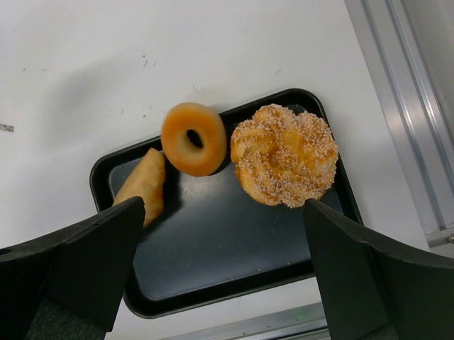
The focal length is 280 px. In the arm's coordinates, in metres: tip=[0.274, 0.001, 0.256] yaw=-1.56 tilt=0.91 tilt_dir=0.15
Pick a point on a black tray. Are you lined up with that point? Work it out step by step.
Black tray: at (218, 246)
Where the gripper would land, going straight down: (253, 190)
Gap right in the image ~ -0.058 m
Gap up in the image ~ -0.082 m
Image right, in the arm's axes = (cos(yaw), sin(yaw)) = (cos(-1.56), sin(-1.56)) = (0.011, -1.000)
Image up, in the arm's axes = (-sin(yaw), cos(yaw)) = (1.000, 0.011)
Move = gap right * image right + gap up * image up = -0.058 * (0.011, -1.000) + (-0.082) * (1.000, 0.011) = (-0.083, 0.057) m
New position = tip + move = (0.274, 0.001) + (-0.083, 0.057) = (0.191, 0.058) m
Length of the move = sqrt((-0.083)**2 + 0.057**2) = 0.101 m
Lined up (within 0.02 m)? 0.101 >= 0.02, so no
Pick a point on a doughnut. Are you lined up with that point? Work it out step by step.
Doughnut: at (196, 161)
Where the gripper would land, going straight down: (253, 190)
Gap right in the image ~ -0.077 m
Gap up in the image ~ 0.035 m
Image right, in the arm's axes = (cos(yaw), sin(yaw)) = (cos(-1.56), sin(-1.56)) = (0.011, -1.000)
Image up, in the arm's axes = (-sin(yaw), cos(yaw)) = (1.000, 0.011)
Move = gap right * image right + gap up * image up = -0.077 * (0.011, -1.000) + 0.035 * (1.000, 0.011) = (0.034, 0.077) m
New position = tip + move = (0.274, 0.001) + (0.034, 0.077) = (0.308, 0.078) m
Length of the move = sqrt(0.034**2 + 0.077**2) = 0.084 m
Lined up (within 0.02 m)? 0.084 >= 0.02, so no
